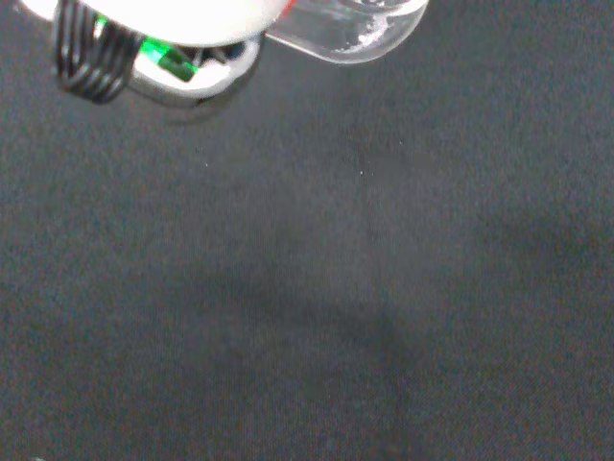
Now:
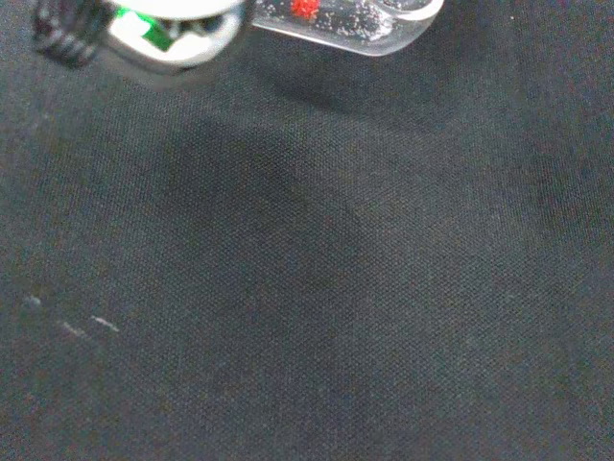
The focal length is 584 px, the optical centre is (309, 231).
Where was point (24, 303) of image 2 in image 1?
out of view
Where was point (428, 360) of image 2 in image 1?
out of view
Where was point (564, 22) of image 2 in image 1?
[404, 170]
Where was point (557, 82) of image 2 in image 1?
[399, 220]
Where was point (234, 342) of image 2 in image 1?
out of view
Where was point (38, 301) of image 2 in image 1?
out of view
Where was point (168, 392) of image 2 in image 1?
out of view
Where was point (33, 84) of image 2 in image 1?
out of view
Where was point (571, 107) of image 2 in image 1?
[410, 239]
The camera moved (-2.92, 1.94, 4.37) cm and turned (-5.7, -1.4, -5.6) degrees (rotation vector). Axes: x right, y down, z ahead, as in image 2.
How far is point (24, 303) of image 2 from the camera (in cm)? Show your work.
Match in image 1: out of view, so can't triangulate
Depth ≈ 12.0 cm
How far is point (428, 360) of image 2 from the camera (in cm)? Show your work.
Match in image 1: out of view, so can't triangulate
Depth ≈ 12.6 cm
